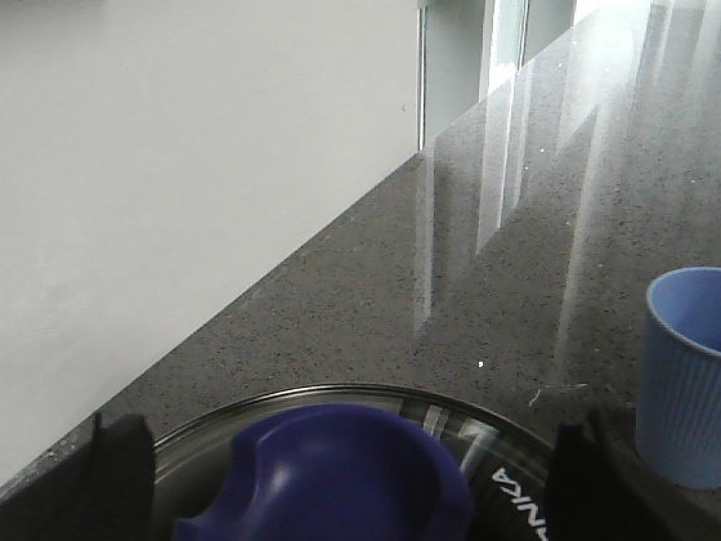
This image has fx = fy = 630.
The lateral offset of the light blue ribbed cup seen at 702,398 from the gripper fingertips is 17.4 centimeters to the right.
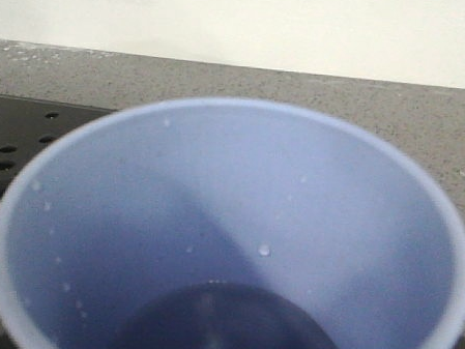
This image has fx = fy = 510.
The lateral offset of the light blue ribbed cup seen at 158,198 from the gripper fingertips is 1.7 centimeters to the left.
